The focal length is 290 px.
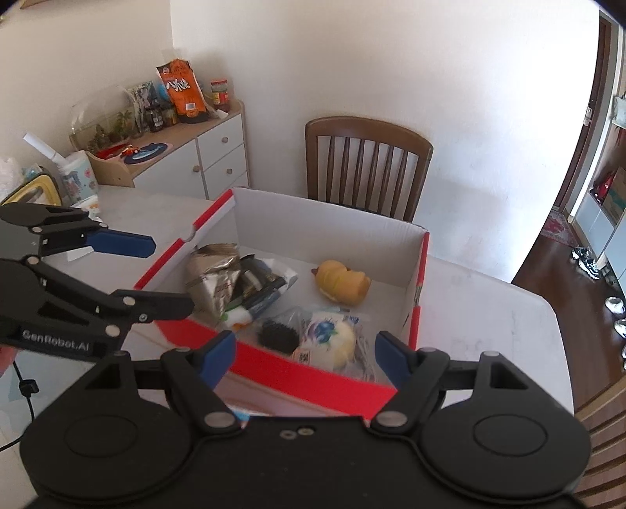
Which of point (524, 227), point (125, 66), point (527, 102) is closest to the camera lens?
point (527, 102)

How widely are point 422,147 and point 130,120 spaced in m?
1.008

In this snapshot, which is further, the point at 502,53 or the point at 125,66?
the point at 125,66

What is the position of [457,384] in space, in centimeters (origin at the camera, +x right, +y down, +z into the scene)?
(4.7, 3.7, 7.8)

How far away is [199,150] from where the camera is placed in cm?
87.6

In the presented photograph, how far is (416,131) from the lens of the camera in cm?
88.7

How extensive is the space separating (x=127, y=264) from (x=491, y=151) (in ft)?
3.640

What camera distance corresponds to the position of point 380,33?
2.250 ft

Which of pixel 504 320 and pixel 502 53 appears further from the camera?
pixel 502 53

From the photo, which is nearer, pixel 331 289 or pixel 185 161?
pixel 331 289

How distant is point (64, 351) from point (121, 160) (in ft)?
2.794

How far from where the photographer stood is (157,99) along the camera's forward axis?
904 millimetres

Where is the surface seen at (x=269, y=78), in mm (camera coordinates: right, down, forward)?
(-139, -706, 919)

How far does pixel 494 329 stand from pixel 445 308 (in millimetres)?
85

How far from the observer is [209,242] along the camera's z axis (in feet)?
1.260

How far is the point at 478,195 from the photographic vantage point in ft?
3.109

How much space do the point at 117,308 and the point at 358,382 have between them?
0.563 ft

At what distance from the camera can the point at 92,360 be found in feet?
0.322

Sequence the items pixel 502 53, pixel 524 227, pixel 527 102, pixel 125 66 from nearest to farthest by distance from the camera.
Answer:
pixel 502 53, pixel 527 102, pixel 125 66, pixel 524 227

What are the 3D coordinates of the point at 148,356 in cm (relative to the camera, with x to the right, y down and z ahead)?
(-20.7, 11.7, 32.9)

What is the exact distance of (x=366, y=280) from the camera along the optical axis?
368mm

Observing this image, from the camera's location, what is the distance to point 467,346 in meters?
0.340

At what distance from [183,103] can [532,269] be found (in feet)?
7.223
